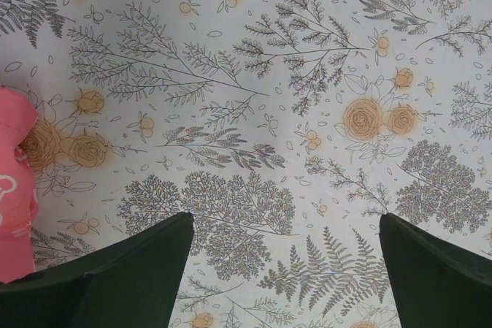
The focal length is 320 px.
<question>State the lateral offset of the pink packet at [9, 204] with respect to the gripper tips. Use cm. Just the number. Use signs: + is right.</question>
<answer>-18.9</answer>
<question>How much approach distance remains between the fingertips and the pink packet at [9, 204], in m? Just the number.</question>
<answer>0.040</answer>
